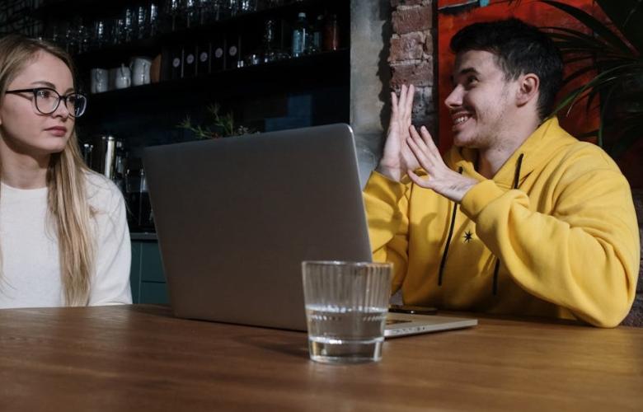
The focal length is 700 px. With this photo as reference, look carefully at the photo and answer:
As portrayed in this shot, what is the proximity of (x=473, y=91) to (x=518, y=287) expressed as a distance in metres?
0.57

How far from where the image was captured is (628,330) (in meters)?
1.14

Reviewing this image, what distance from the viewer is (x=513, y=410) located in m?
0.51

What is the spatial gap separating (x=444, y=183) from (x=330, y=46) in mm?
1857

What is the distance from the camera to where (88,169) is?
6.56 feet

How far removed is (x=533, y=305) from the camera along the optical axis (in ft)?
5.38

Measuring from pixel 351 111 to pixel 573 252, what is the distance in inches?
68.2

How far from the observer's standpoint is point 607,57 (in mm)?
2088

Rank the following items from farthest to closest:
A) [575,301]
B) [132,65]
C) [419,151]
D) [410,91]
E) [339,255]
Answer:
1. [132,65]
2. [410,91]
3. [419,151]
4. [575,301]
5. [339,255]

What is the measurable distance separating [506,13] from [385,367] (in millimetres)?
2023

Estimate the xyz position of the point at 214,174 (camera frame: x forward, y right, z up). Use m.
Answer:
(0.96, -0.15, 0.04)

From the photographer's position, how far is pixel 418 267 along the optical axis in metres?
1.82

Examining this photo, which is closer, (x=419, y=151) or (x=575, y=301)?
(x=575, y=301)

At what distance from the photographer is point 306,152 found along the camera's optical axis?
86 cm

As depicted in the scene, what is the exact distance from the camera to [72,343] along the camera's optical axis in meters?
0.81

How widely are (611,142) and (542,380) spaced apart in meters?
1.66

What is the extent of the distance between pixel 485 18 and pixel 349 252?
188cm

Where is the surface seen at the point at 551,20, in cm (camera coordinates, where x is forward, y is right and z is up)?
(232, 76, 61)

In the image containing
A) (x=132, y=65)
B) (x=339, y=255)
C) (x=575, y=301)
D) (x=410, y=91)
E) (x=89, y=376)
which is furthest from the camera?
(x=132, y=65)

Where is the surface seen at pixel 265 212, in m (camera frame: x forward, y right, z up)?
(0.92, -0.07, -0.01)

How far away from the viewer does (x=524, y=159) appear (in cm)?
176

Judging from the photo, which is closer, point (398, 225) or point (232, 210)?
point (232, 210)
